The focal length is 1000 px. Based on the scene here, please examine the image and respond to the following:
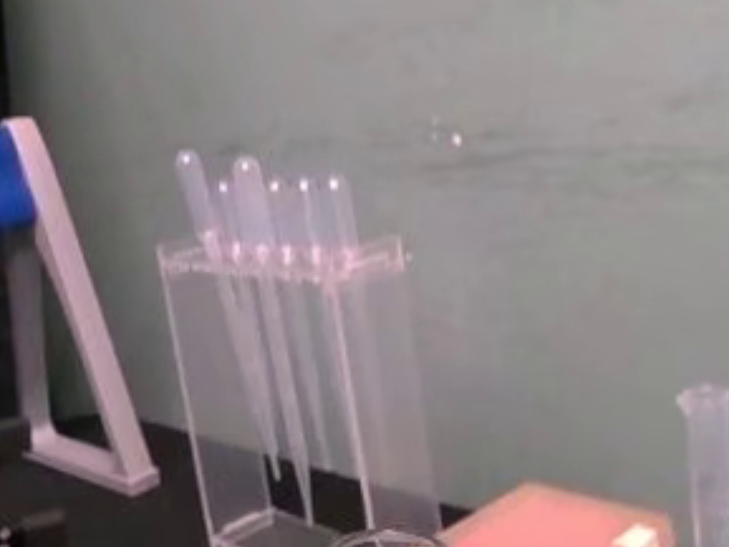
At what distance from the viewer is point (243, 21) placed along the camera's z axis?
3.478 feet

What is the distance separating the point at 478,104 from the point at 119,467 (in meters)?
0.425

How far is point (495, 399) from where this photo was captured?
93.7cm

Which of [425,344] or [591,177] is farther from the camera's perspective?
[425,344]

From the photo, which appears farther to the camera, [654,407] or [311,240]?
[654,407]

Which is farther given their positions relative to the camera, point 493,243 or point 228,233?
point 493,243

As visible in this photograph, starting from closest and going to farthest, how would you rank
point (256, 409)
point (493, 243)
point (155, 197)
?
1. point (256, 409)
2. point (493, 243)
3. point (155, 197)

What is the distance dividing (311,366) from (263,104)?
1.907 ft

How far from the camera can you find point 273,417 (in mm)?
589

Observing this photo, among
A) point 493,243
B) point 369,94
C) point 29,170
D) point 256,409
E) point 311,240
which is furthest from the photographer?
point 369,94

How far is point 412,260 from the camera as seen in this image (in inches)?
38.17

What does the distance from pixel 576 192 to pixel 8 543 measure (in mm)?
540

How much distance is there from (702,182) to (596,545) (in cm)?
38.0

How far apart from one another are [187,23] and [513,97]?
1.523 ft

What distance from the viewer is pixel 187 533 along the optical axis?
24.84 inches

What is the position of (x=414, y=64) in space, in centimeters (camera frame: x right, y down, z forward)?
(4.5, -19.0, 90.2)

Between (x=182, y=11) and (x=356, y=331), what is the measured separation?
76.9 centimetres

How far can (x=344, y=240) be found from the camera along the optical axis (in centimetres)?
48.1

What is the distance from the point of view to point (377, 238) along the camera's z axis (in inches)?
39.30

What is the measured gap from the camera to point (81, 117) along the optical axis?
4.467ft

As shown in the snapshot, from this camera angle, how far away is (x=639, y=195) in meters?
0.774

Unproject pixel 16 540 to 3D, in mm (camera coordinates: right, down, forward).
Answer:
(-151, 116, 426)

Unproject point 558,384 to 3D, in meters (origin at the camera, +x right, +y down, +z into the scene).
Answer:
(0.169, 0.097, 0.877)
